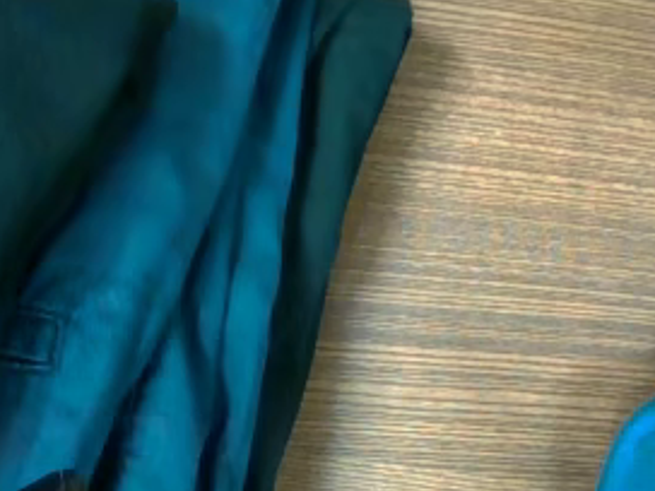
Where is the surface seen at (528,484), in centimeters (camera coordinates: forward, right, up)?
(27.1, 7.2, -8.5)

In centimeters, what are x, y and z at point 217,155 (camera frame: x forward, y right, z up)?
(21.2, -2.7, 2.3)

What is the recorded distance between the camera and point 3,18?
0.576ft

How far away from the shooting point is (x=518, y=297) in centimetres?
27.6

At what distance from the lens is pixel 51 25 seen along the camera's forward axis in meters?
0.18

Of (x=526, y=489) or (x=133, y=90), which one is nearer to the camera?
(x=133, y=90)

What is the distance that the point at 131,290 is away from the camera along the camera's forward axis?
0.20 meters

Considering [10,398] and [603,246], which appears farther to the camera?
[603,246]

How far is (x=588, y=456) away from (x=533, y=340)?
0.05 m

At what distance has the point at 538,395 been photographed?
0.27 metres

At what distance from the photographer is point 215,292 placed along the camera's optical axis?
22.1 centimetres

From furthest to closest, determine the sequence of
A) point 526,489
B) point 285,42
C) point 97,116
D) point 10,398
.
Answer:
point 526,489 > point 285,42 > point 10,398 > point 97,116

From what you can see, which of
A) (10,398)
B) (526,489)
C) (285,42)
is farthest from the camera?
(526,489)

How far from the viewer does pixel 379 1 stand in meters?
0.24

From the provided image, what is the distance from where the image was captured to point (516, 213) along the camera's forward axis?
0.914ft

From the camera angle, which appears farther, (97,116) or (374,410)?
(374,410)

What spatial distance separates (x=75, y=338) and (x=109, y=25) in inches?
2.92

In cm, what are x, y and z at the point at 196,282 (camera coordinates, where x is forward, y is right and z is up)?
(21.8, -3.3, -1.0)

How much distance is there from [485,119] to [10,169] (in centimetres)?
16.5

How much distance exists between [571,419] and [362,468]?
76mm

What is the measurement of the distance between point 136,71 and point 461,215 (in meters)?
0.13

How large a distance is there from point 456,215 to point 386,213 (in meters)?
0.03

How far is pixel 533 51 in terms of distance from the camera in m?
0.28
